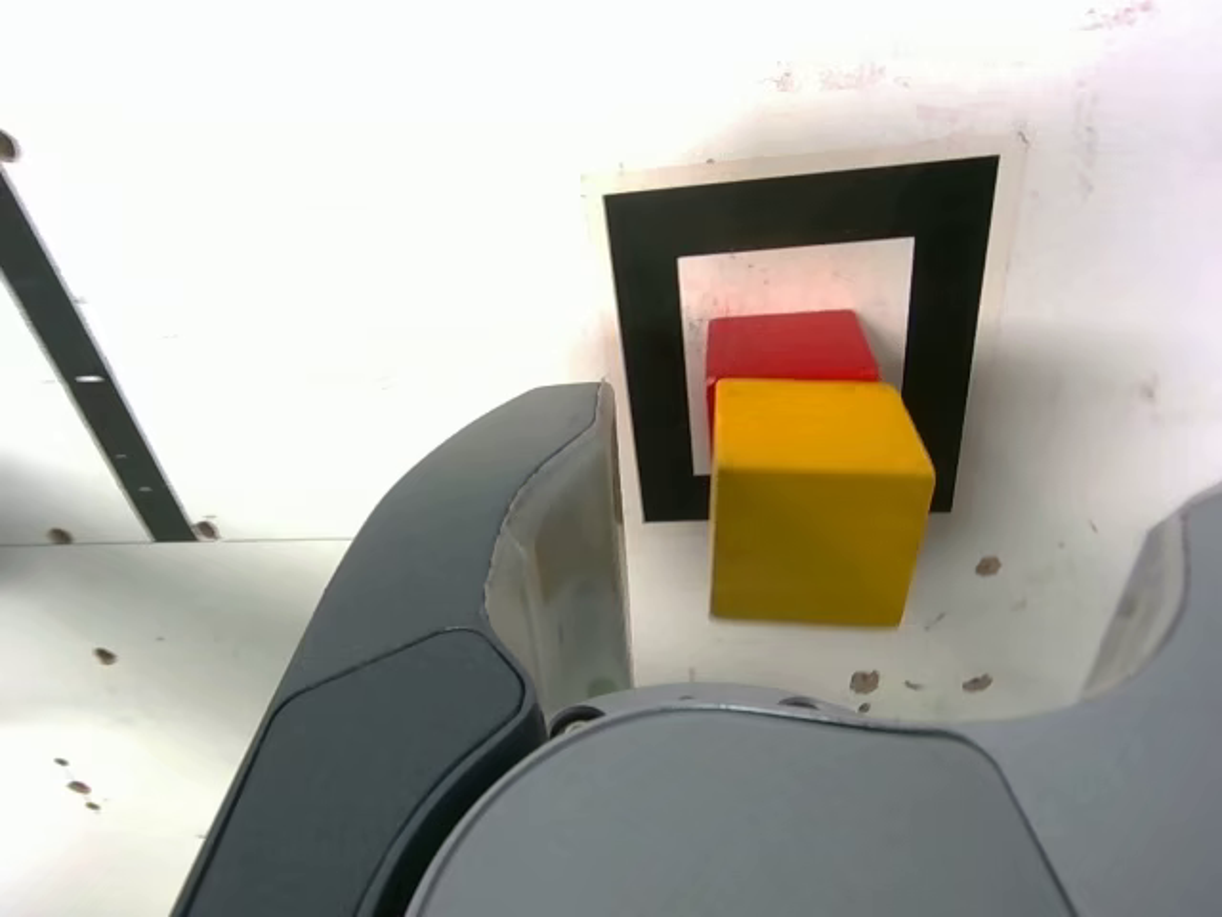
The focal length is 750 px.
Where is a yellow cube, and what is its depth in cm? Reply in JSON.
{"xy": [821, 463], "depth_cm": 14.3}
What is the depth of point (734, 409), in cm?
16.3
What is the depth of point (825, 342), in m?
0.19
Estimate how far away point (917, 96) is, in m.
0.17
